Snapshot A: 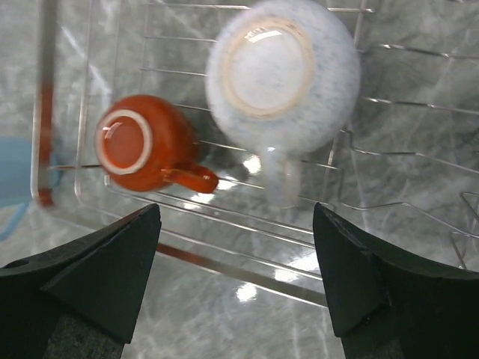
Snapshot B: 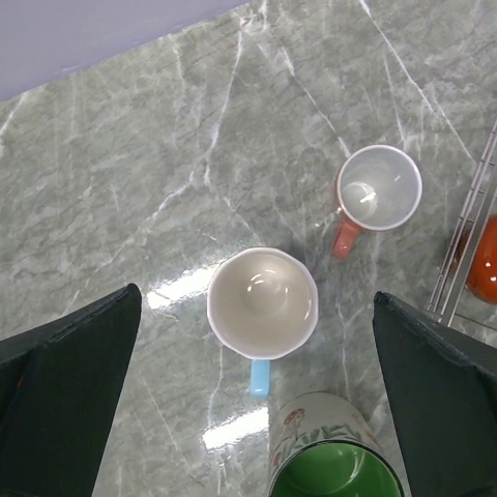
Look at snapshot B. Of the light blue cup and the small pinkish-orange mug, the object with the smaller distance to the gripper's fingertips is the light blue cup.
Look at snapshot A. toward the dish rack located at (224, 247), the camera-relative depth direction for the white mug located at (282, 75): farther
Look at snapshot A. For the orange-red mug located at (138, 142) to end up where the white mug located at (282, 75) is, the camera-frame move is 0.100 m to the right, 0.027 m up and 0.068 m back.
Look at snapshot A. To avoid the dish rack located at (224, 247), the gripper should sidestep right.
